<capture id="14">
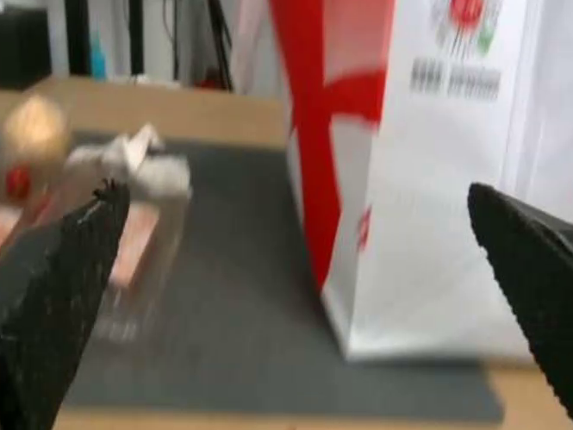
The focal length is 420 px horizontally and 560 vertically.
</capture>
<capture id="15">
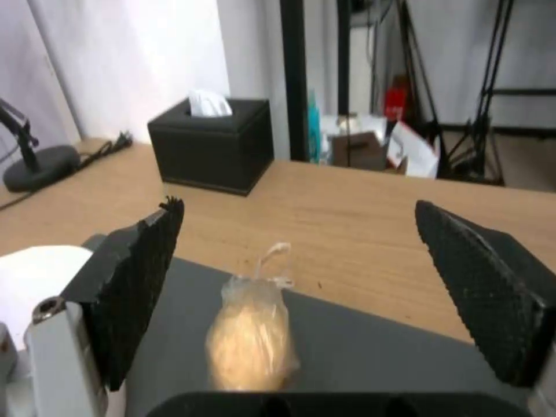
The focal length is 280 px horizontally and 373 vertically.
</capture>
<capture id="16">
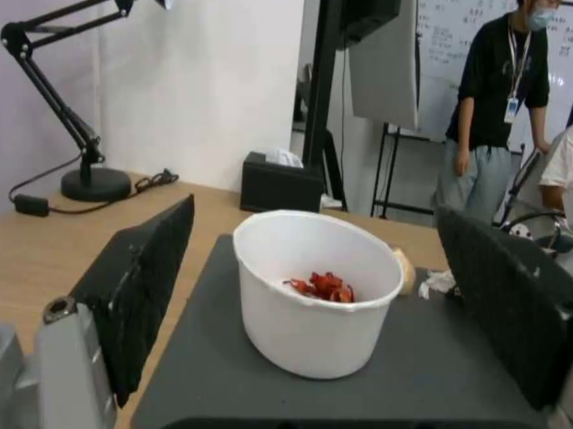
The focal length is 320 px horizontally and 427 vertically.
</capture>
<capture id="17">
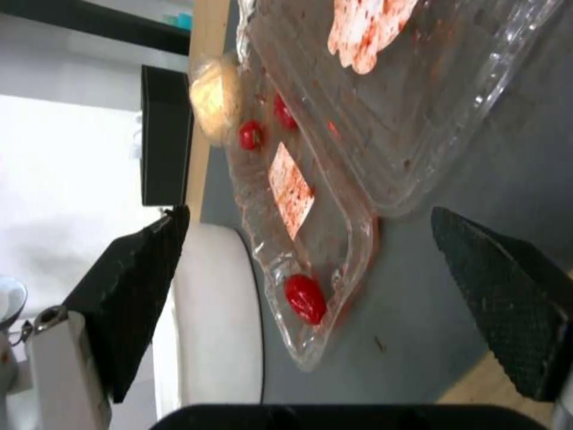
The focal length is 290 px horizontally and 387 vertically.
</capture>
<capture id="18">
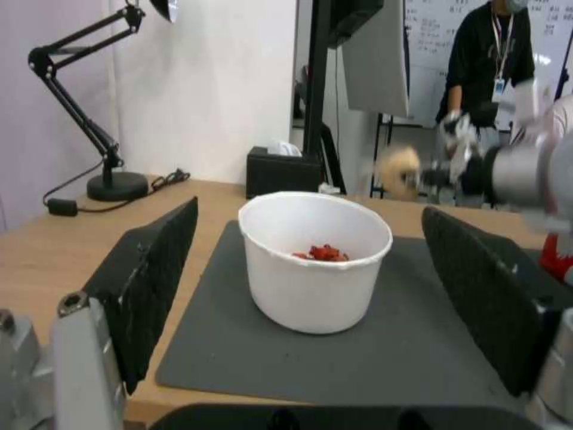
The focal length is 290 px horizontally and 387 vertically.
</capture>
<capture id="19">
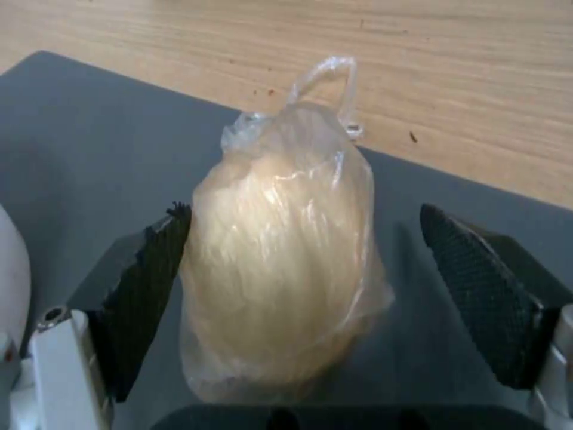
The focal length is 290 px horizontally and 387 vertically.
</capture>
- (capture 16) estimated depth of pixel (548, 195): 1.797 m.
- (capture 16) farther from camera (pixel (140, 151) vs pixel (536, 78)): Pixel (536, 78).
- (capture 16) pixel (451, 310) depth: 0.534 m.
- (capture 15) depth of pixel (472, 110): 2.234 m.
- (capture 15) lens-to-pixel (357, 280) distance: 0.331 m.
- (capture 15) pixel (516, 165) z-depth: 1.960 m.
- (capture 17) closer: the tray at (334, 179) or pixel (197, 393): The tray at (334, 179).
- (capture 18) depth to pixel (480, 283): 0.100 m.
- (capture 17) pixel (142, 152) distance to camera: 0.591 m.
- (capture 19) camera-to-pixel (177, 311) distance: 0.132 m.
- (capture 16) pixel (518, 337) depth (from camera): 0.092 m.
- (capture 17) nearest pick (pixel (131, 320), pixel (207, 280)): Pixel (131, 320).
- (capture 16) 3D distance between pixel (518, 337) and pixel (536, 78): 2.555 m.
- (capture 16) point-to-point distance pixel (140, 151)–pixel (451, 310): 0.826 m.
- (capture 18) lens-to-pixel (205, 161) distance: 0.909 m.
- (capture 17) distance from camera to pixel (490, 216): 0.117 m.
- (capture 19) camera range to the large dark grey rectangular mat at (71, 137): 0.212 m.
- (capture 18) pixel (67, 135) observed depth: 0.879 m.
